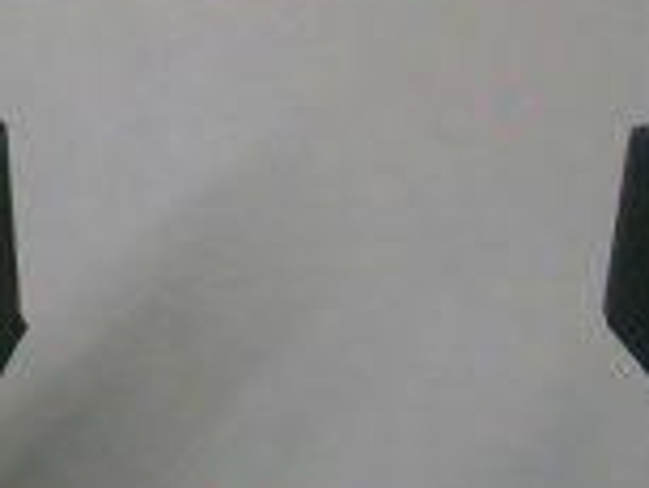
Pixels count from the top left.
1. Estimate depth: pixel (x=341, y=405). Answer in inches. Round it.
It's 6 in away.
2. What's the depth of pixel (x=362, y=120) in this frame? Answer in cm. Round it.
About 19 cm.
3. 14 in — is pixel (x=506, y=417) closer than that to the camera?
Yep
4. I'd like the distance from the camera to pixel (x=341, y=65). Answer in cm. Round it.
The depth is 19 cm.
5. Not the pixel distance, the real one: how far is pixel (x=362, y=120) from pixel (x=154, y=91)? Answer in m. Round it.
That's roughly 0.04 m.
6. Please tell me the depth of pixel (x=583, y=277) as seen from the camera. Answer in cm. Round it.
Approximately 19 cm.
